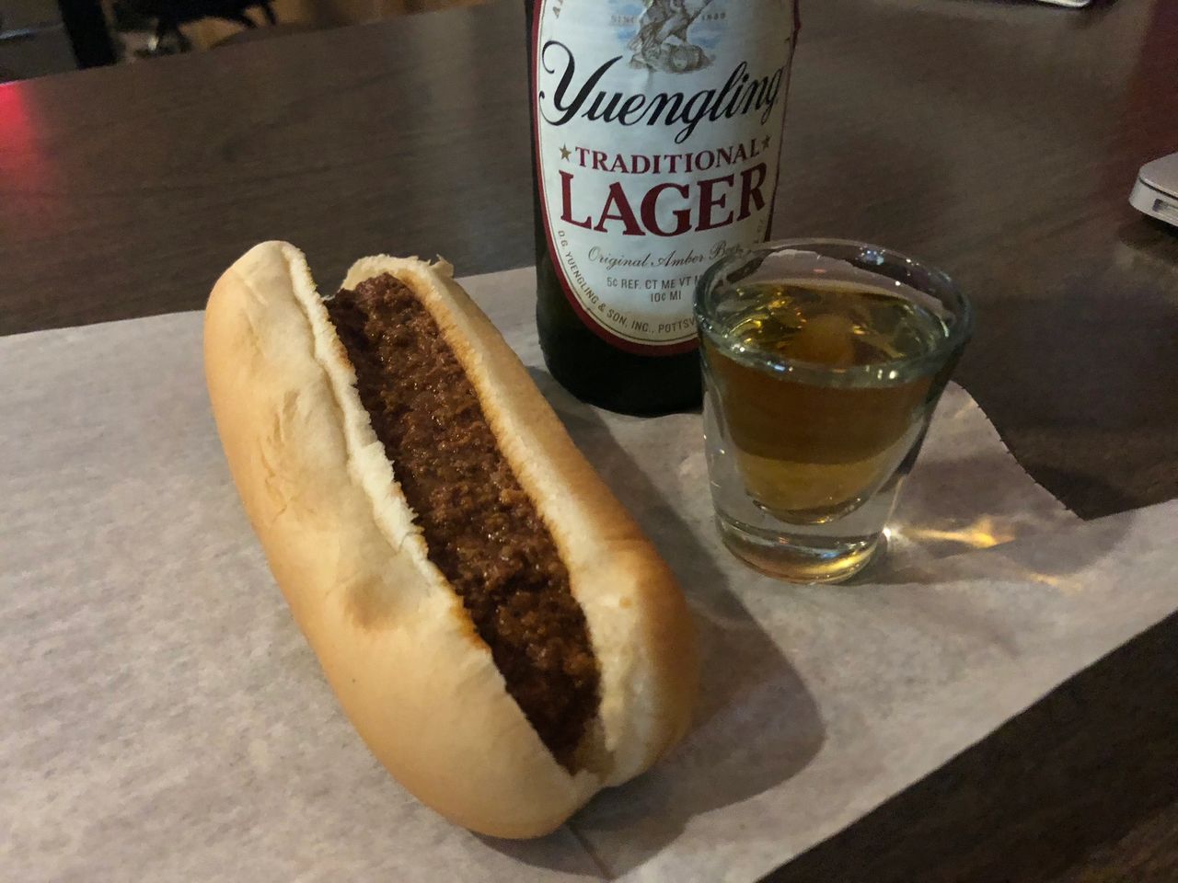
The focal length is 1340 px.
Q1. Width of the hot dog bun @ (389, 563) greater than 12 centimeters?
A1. no

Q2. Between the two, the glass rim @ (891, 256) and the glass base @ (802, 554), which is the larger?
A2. the glass rim

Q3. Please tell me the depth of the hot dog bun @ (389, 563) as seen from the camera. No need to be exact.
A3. 24 centimeters

